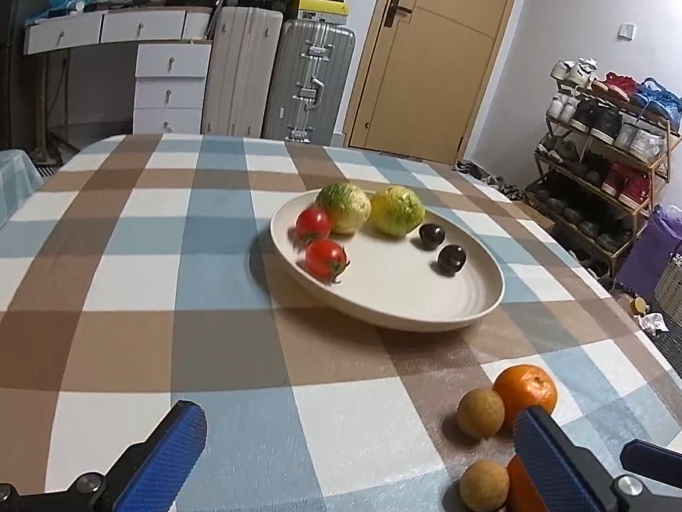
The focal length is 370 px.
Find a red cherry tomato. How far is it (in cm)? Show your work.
Pixel: (326, 261)
Edge pixels: (307, 247), (343, 271)
Span in pixels = sqrt((343 - 307)**2 + (271 - 247)**2) = 43 px
True span ~ 3.2 cm
Depth = focal length * true span / span in pixels = 370 * 3.2 / 43 = 27.5 cm
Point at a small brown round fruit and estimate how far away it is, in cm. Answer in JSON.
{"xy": [483, 486], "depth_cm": 14.8}
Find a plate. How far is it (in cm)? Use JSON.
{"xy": [390, 285], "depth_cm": 29.2}
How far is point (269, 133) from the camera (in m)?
1.631
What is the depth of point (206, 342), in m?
0.203
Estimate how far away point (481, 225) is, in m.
0.464
